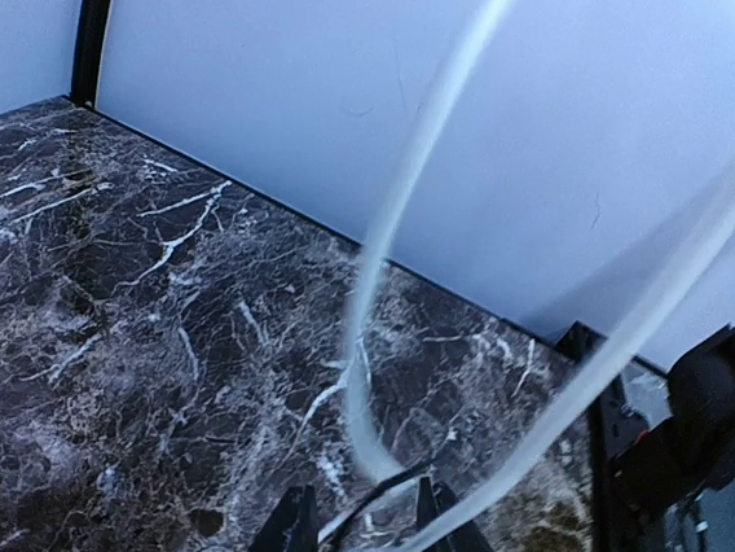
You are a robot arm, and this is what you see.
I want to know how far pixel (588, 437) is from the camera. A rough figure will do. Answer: About 13 inches
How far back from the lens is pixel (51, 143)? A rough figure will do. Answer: About 14 inches
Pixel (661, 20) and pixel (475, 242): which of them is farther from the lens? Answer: Pixel (475, 242)
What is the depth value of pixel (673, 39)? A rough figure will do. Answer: About 12 inches
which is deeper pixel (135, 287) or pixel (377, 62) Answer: Pixel (377, 62)
